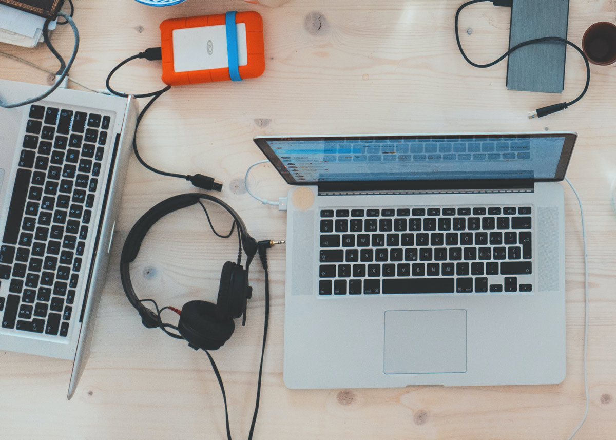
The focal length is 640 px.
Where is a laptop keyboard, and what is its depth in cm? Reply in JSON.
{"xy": [425, 250], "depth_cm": 83.4}
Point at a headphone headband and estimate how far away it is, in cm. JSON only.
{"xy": [146, 227], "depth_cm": 86.9}
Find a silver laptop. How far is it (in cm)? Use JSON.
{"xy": [422, 258], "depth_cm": 83.5}
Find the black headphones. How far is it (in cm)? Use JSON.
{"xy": [195, 312], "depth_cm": 82.7}
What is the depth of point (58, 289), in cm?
83.0
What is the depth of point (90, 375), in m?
0.882
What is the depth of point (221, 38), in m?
0.869
